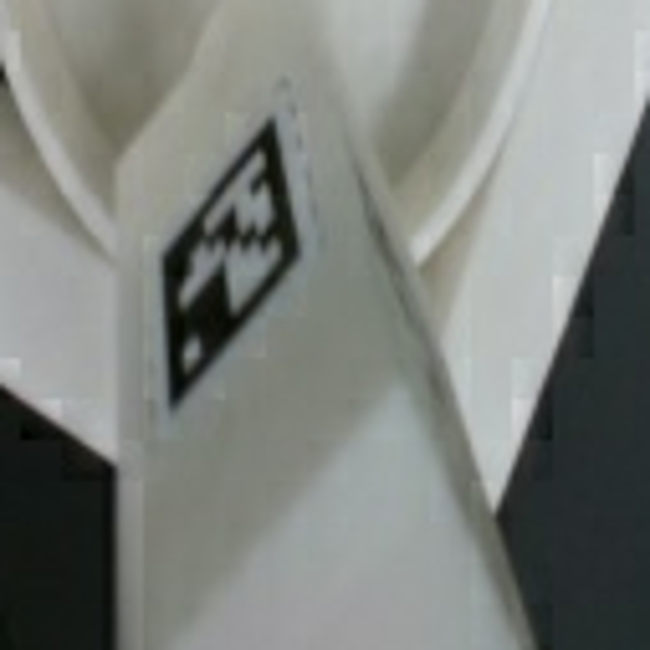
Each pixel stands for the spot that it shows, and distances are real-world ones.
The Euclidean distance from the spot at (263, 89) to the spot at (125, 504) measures thirty-nine millimetres.
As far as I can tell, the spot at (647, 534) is one hundred ninety-seven millimetres from the camera.
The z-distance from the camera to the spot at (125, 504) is ninety-six millimetres.
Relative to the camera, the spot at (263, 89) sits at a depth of one hundred fifteen millimetres.
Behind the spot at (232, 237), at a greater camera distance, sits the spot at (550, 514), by eighty-nine millimetres.
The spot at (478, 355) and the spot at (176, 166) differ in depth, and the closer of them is the spot at (176, 166).
